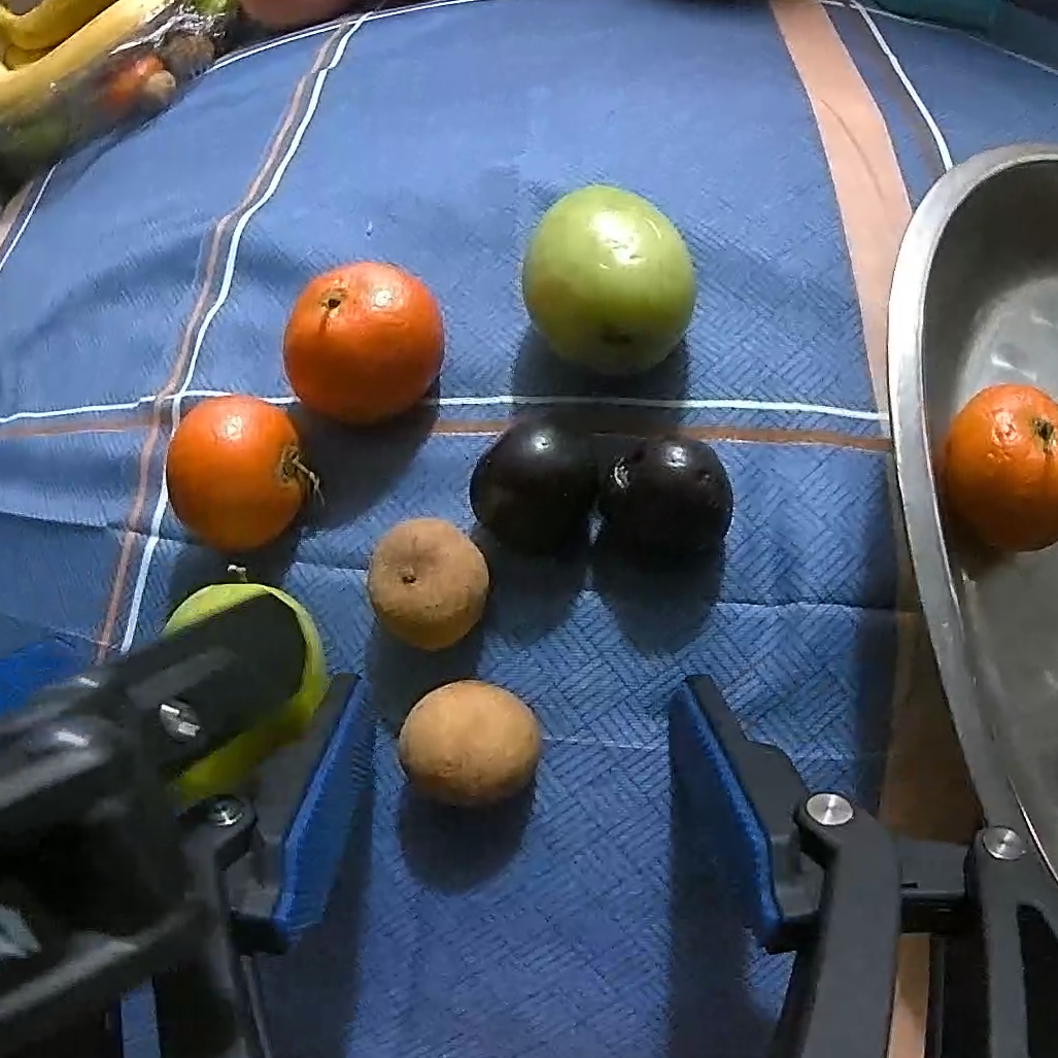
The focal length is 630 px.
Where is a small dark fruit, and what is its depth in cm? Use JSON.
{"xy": [534, 484], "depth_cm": 12.1}
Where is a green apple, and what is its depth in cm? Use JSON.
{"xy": [609, 284], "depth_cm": 11.7}
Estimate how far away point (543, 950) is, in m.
0.110
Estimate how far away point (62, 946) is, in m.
0.039
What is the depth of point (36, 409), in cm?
18.8
